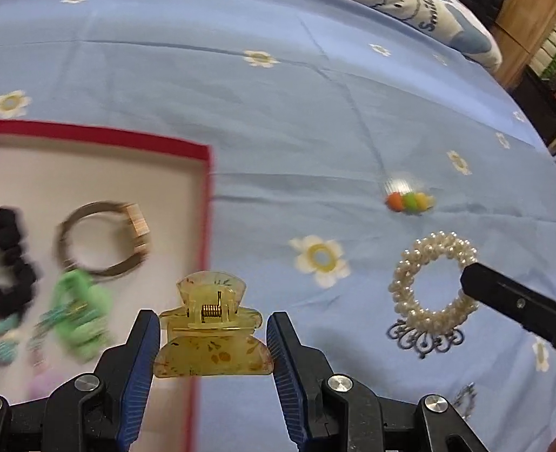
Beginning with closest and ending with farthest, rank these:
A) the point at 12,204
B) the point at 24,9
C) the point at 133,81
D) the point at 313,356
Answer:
the point at 313,356 < the point at 12,204 < the point at 133,81 < the point at 24,9

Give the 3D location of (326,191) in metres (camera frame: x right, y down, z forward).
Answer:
(0.046, -0.033, 0.312)

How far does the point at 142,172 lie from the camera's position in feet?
0.83

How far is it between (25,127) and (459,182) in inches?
20.21

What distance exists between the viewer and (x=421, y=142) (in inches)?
17.25

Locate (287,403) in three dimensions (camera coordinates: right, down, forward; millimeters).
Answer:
(5, 49, 84)

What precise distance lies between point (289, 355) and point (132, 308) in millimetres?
135

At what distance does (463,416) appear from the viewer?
22.1cm

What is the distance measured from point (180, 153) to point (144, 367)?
8.15 inches

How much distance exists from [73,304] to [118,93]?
23.3cm

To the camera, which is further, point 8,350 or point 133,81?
point 133,81

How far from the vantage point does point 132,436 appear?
64 millimetres

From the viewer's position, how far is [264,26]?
0.49 metres

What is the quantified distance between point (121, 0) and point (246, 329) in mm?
575

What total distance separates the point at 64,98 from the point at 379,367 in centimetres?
37.6

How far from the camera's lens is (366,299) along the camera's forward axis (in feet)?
0.84

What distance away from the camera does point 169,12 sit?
432mm

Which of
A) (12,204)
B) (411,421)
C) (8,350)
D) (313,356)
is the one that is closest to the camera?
(411,421)

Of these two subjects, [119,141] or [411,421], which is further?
[119,141]

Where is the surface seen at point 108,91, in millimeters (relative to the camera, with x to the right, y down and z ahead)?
(-170, -144, 294)

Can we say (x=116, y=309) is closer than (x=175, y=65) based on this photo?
Yes

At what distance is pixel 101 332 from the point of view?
16.2 cm

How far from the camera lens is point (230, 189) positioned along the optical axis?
10.81 inches
